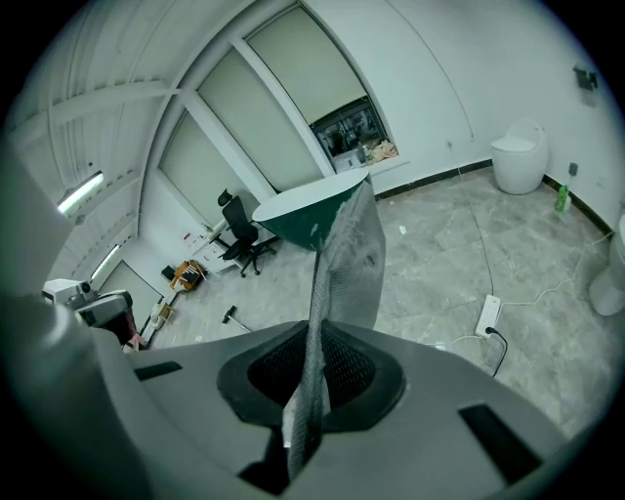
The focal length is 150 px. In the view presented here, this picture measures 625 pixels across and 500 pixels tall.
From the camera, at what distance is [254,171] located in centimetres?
179.5

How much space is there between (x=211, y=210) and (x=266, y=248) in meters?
1.442

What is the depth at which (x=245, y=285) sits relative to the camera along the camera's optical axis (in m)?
1.980

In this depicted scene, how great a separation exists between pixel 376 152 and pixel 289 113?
3.369 feet

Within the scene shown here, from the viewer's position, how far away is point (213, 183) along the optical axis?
6.799ft

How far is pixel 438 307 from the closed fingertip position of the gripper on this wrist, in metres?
0.915

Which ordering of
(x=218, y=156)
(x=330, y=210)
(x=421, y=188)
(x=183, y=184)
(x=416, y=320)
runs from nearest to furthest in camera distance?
(x=416, y=320) → (x=330, y=210) → (x=421, y=188) → (x=218, y=156) → (x=183, y=184)

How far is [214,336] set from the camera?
1.515 metres

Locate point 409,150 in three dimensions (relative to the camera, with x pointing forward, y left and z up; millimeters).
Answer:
(1219, -1018, 1057)

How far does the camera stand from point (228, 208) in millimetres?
2096

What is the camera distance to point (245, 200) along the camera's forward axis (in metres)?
2.228

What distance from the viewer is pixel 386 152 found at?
4.364ft

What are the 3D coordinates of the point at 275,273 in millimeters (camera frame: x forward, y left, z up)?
(1761, 453, -280)

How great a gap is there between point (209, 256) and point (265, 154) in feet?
6.549

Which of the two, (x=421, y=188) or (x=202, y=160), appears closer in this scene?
(x=421, y=188)

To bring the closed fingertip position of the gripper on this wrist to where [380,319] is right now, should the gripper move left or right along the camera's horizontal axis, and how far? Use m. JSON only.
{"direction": "right", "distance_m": 0.407}

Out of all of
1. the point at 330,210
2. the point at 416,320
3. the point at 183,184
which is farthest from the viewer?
the point at 183,184

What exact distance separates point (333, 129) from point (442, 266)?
1.747 meters

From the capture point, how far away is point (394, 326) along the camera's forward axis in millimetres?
718

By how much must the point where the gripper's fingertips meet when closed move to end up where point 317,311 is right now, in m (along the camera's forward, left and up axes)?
(-0.008, -0.010, 0.011)

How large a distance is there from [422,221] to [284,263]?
155.0 cm

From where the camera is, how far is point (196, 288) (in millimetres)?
3388

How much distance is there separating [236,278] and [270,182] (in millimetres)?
1644

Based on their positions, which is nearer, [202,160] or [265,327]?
[265,327]

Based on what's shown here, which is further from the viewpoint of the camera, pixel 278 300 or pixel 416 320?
pixel 278 300

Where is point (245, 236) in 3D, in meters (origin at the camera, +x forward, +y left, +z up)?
(2.122, 1.022, 0.215)

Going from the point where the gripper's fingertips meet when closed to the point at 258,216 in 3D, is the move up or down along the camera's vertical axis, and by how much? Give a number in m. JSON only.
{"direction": "up", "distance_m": 0.420}
